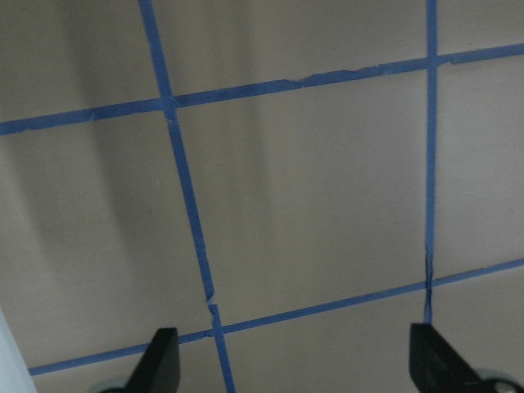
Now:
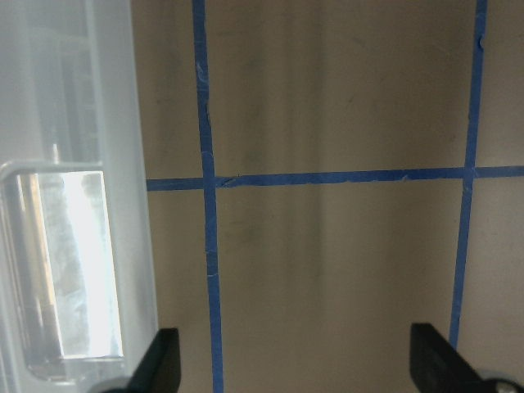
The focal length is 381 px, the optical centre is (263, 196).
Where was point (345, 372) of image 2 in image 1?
[98, 321]
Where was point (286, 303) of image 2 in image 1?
[6, 264]
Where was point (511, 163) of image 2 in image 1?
[215, 86]
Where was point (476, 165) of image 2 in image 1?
[174, 94]
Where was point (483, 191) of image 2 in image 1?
[190, 121]
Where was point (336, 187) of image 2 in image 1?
[16, 137]
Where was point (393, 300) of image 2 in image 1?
[125, 246]
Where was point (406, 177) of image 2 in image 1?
[94, 116]
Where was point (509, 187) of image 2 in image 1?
[221, 112]
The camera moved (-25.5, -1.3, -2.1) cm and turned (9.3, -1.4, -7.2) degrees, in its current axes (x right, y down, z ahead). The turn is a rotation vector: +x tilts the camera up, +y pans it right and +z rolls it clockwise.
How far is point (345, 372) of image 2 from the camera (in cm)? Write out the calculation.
In image 1: (98, 321)
Lens distortion: small
Corrected for the turn = (98, 321) rotated by (-9.3, 1.4, 7.2) degrees = (80, 369)
Shift in x = 80 - 345 = -265 px
Pixels from centre = 80 - 263 = -183 px
Depth = (focal length · move right - pixels from centre · move ahead) / shift = (381 · (-25.5) - (-183) · (-2.1)) / (-265) = (-9715.5 - 384.3) / (-265) = -10099.8 / (-265) = 38.1 cm
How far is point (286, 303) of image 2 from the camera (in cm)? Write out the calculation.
In image 1: (6, 264)
Lens distortion: small
Corrected for the turn = (6, 264) rotated by (-9.3, 1.4, 7.2) degrees = (0, 295)
Shift in x = 0 - 286 = -286 px
Pixels from centre = 0 - 263 = -263 px
Depth = (focal length · move right - pixels from centre · move ahead) / shift = (381 · (-25.5) - (-263) · (-2.1)) / (-286) = (-9715.5 - 552.3) / (-286) = -10267.8 / (-286) = 35.9 cm
